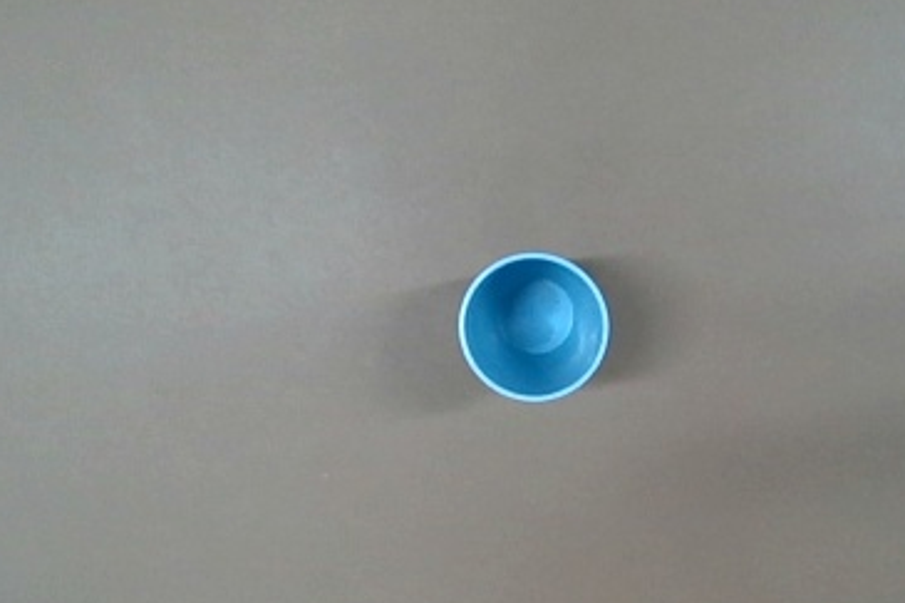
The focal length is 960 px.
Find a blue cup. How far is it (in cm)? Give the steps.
Location: (534, 316)
Endpoints: (459, 327), (608, 327)
Size in pixels = 608 - 459 = 149 px
Actual size ~ 8.9 cm
Depth = focal length * actual size / size in pixels = 960 * 8.9 / 149 = 57.3 cm
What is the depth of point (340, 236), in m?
0.60
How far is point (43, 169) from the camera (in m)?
0.59
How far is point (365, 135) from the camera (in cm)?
58.9
